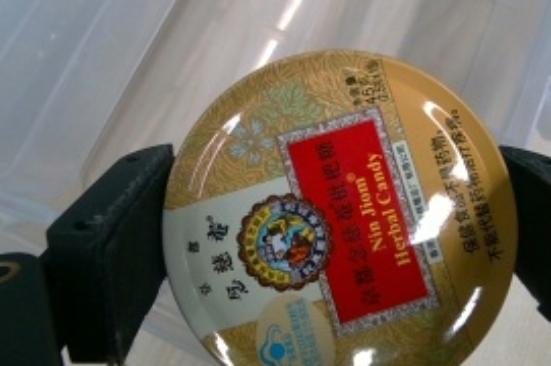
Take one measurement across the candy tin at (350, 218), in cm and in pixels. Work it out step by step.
Actual size ≈ 6.5 cm
Opposite edges: (165, 218), (515, 218)
Size in the image = 515 - 165 = 350 px
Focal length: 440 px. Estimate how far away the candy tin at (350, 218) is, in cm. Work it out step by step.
Distance from the camera = focal length · actual size / size in the image = 440 · 6.5 / 350 = 8.2 cm
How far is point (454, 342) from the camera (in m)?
0.080
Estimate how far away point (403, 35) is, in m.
0.263
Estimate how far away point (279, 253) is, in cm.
8.0
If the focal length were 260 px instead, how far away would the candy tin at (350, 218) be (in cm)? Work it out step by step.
Distance from the camera = focal length · actual size / size in the image = 260 · 6.5 / 350 = 4.8 cm
